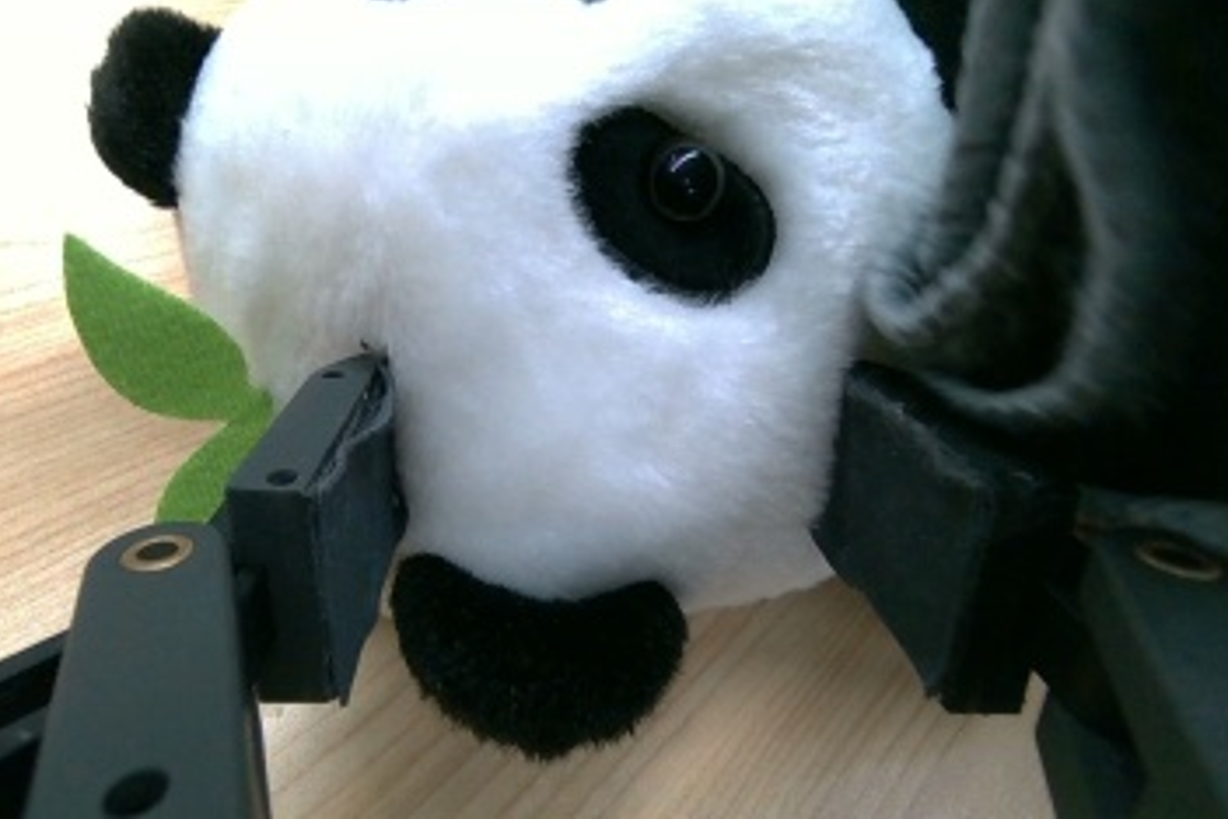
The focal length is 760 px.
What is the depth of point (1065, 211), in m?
0.068
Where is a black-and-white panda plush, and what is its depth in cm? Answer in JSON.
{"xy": [554, 187], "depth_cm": 9.5}
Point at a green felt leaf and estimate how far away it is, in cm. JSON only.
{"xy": [162, 355], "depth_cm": 13.0}
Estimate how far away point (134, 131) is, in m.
0.122
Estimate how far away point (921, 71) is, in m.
0.088
